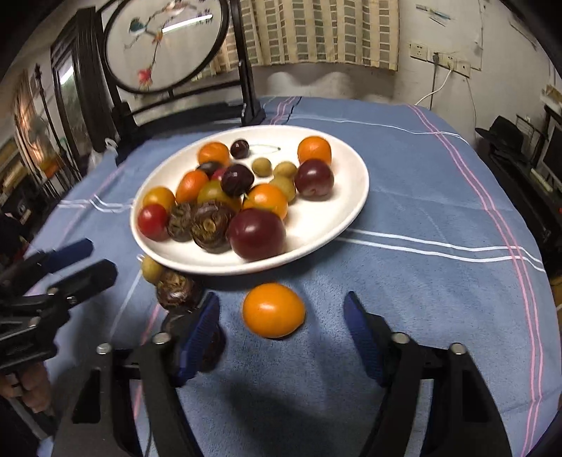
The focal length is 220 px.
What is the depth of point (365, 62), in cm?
59.5
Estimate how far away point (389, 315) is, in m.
0.13
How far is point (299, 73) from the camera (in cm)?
78.8
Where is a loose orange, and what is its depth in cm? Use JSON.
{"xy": [273, 310], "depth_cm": 12.0}
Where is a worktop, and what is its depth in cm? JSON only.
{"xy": [422, 281], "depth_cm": 14.6}
